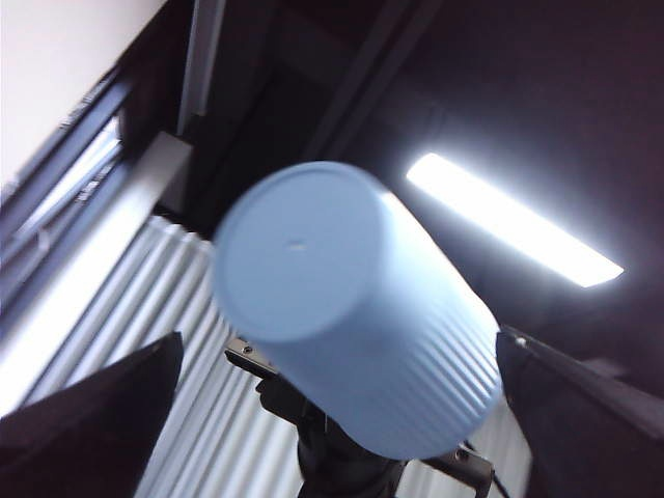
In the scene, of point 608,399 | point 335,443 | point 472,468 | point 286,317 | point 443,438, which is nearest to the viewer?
point 608,399

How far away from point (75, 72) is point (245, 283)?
1.905m

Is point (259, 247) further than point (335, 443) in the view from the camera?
No

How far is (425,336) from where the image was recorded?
149mm

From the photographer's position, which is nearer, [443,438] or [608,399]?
[608,399]

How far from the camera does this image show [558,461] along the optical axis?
103 millimetres

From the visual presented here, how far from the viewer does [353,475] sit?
0.284 m

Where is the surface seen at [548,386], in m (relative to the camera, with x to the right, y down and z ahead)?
(0.047, 0.031, 0.106)

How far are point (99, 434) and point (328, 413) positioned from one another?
0.325 feet

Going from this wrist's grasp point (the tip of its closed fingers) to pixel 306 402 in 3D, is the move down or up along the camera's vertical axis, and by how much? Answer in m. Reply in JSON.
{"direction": "down", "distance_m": 0.065}

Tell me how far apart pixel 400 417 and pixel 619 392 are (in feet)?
0.279

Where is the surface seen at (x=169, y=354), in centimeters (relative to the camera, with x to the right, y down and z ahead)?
(-4.4, 2.7, 12.1)

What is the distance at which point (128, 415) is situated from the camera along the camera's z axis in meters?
0.103

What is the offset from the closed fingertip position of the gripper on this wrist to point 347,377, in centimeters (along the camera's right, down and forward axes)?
(0.2, 1.4, 2.0)

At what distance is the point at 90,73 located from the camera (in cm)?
180.0

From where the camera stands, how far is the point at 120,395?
0.100 meters

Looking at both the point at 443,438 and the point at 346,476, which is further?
the point at 346,476

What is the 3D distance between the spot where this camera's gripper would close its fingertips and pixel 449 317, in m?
0.044

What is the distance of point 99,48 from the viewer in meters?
1.773

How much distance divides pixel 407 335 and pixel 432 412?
0.033m

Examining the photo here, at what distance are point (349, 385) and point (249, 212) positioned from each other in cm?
7.1

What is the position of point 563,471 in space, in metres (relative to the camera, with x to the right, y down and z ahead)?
(0.048, 0.048, 0.102)

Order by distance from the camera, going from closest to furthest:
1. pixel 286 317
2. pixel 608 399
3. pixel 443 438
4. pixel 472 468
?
1. pixel 608 399
2. pixel 286 317
3. pixel 443 438
4. pixel 472 468

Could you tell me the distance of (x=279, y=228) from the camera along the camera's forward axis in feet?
0.534

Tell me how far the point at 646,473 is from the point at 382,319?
0.076 metres

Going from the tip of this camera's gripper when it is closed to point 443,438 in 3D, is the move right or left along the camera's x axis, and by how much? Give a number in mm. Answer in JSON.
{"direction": "right", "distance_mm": 37}

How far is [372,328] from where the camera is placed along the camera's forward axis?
0.468 ft
